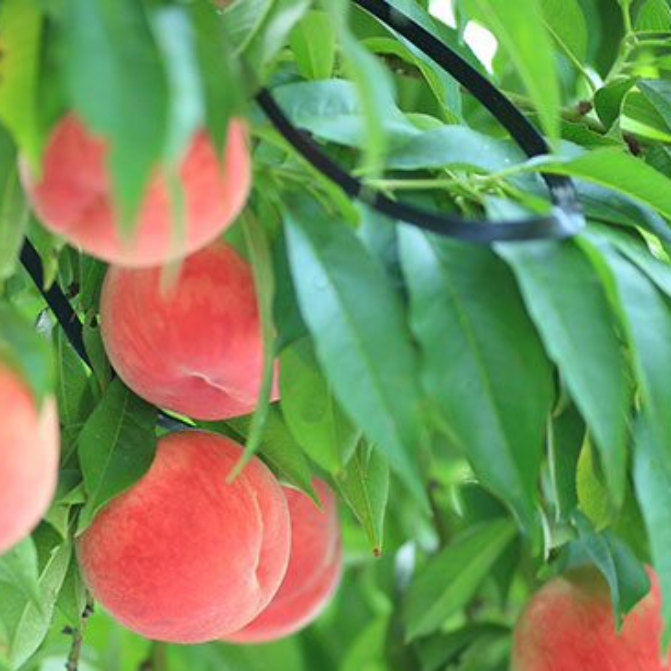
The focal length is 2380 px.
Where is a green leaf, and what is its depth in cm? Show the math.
Pixel: (479, 362)
Endpoints: (417, 230), (534, 527)
Size in pixels = √((534 - 417)² + (527 - 230)²) = 319 px
Physical size ≈ 12.5 cm
Distance = focal length × physical size / size in pixels = 2380 × 12.5 / 319 = 93.3 cm
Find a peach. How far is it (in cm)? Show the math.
Pixel: (153, 222)
Endpoints: (26, 193), (248, 195)
Size in pixels = √((248 - 26)² + (195 - 193)²) = 222 px
Physical size ≈ 8.3 cm
Distance = focal length × physical size / size in pixels = 2380 × 8.3 / 222 = 89.0 cm
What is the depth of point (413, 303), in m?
0.938
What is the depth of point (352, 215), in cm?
95.8
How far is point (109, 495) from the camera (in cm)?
107.6
